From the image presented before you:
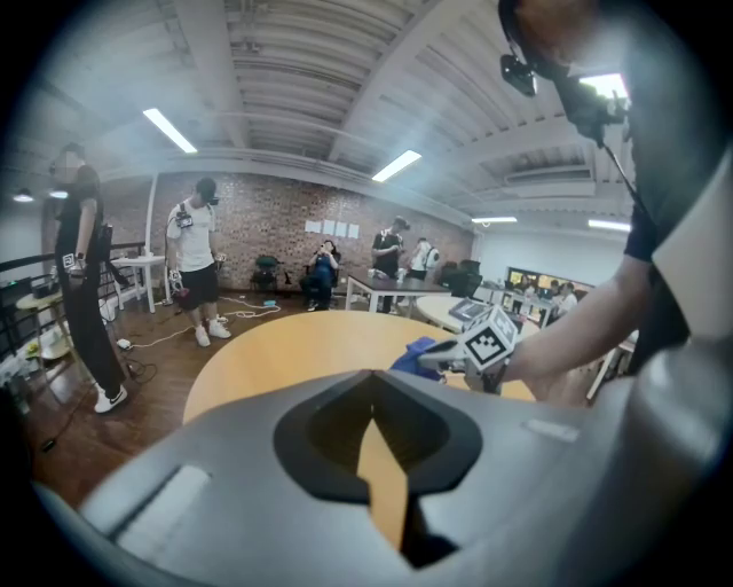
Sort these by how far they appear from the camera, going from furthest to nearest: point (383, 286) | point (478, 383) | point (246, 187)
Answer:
point (246, 187) → point (383, 286) → point (478, 383)

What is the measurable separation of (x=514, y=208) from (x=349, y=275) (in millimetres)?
4445

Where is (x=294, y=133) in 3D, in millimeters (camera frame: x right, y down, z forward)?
(-1236, -2551, 2140)

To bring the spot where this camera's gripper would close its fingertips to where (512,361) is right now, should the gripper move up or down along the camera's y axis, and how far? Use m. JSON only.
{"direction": "down", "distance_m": 0.071}

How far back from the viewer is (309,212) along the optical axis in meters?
3.142

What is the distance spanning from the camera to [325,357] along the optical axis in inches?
19.60

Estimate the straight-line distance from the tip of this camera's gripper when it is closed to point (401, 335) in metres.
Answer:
0.643

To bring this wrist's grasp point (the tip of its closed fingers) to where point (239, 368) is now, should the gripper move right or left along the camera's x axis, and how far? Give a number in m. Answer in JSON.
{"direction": "left", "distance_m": 0.339}

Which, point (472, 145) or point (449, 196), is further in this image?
point (449, 196)

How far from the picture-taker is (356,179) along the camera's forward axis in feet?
10.331

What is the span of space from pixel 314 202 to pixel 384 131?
1825 mm

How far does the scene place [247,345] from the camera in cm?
45.1

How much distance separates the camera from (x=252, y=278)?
266.0 cm

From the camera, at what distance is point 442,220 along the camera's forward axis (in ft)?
15.127

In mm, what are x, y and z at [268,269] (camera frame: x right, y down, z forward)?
(-1904, -341, 2962)

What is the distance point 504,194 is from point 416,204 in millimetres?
2160

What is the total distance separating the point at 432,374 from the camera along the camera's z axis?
1.108 feet

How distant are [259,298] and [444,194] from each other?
4.899 m

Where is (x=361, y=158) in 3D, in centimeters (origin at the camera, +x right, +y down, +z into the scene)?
(-16.6, -250.5, 288.1)

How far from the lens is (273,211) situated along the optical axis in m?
2.850

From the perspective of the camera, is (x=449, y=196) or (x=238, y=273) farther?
(x=449, y=196)

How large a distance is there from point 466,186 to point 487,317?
4.282 m

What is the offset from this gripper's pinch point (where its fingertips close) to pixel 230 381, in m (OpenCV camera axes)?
(-0.331, 0.163, 0.198)

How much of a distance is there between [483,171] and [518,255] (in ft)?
9.486

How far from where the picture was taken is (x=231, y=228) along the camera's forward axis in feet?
8.517

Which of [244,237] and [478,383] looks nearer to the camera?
[478,383]

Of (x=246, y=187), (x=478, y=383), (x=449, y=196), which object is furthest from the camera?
(x=449, y=196)
